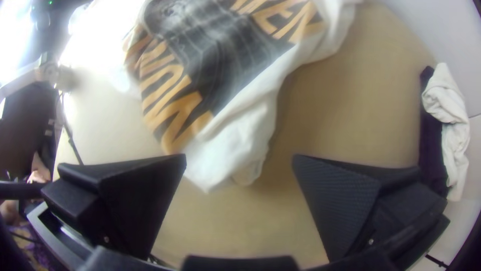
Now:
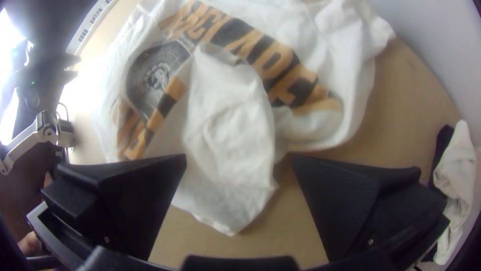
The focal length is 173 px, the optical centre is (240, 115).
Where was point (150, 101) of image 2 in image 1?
[164, 25]
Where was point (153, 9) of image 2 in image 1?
out of view
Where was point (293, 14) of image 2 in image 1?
out of view
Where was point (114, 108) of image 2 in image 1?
[125, 40]
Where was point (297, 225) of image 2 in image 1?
[301, 125]
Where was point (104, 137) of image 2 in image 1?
[109, 67]
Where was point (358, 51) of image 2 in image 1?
out of view
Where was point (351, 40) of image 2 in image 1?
out of view
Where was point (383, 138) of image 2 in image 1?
[367, 59]
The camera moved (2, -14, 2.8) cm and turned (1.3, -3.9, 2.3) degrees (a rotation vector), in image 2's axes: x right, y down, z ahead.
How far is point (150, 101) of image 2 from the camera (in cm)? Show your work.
Same point in image 1: (164, 25)
Lens distortion: too large to triangulate
Estimated depth: about 27.4 cm
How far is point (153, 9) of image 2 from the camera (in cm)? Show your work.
Same point in image 1: out of view, so can't triangulate
Estimated depth: about 33.8 cm
